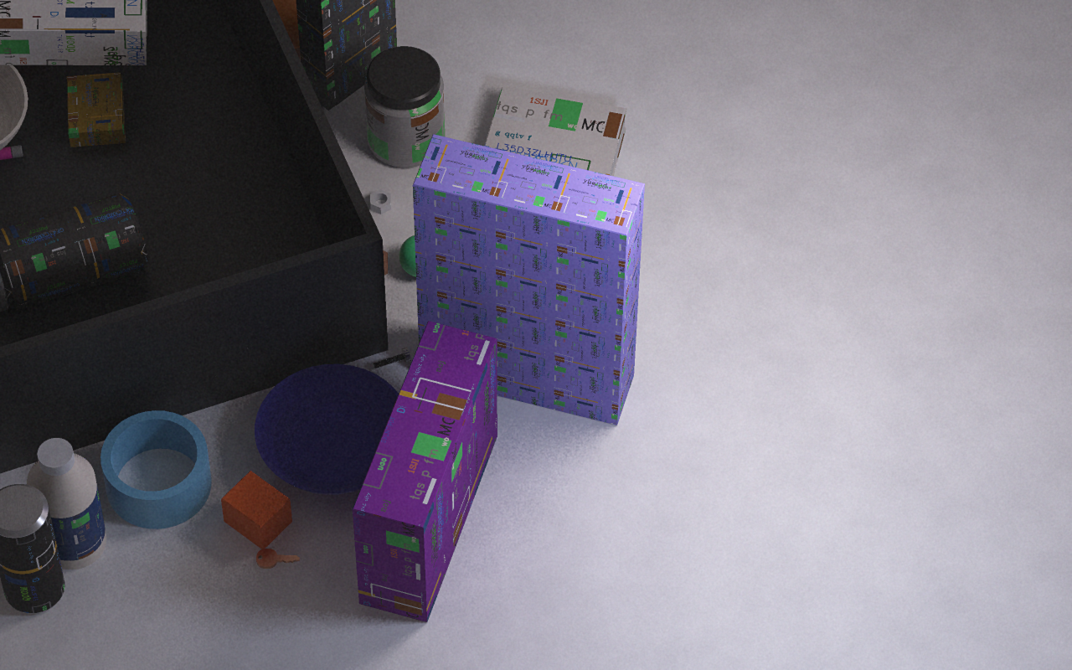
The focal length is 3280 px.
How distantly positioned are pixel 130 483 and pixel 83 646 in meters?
0.17

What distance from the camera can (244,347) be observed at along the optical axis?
2921 mm

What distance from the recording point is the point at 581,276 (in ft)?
9.17

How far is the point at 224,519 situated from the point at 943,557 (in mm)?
635

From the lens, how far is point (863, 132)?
10.374ft

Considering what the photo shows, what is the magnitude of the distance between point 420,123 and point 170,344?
14.12 inches

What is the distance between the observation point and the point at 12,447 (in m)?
2.91

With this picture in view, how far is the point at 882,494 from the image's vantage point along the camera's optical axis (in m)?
2.92

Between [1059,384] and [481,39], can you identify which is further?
[481,39]

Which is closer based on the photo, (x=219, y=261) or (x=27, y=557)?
(x=27, y=557)

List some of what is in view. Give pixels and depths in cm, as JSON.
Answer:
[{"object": "bolt", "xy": [394, 358], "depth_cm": 299.4}]

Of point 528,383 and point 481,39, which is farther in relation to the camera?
point 481,39

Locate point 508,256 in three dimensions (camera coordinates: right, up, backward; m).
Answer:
(-0.023, 0.067, -2.803)

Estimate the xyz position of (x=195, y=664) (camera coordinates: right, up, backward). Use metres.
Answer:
(-0.293, -0.283, -2.820)

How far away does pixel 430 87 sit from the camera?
120.44 inches

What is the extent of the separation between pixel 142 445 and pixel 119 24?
1.362ft

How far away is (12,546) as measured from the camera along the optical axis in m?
2.75

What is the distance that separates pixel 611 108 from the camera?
3.14 meters
